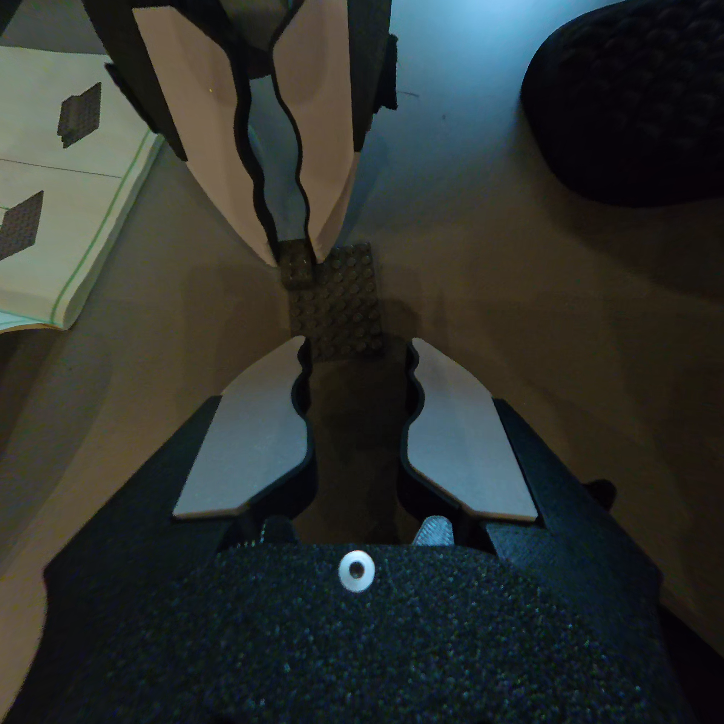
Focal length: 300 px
Input: Give the depth of the surface at column 36, row 81 relative to the camera.
Output: About 22.2 centimetres
Input: What's the distance between the surface at column 136, row 276 and the surface at column 36, row 81?
Output: About 19.2 centimetres
Input: Which has the larger distance to the camera, the surface at column 286, row 617 or the surface at column 136, row 276?
Output: The surface at column 136, row 276
Input: How far from the camera would you say the surface at column 675, row 583 is?
Output: About 12.4 centimetres
Input: What is the range offset of the surface at column 59, row 412 behind the surface at column 236, row 31?
Output: About 4.7 centimetres
Input: Any idea how far the surface at column 59, row 412 is from the surface at column 236, row 31?
Output: About 19.7 centimetres
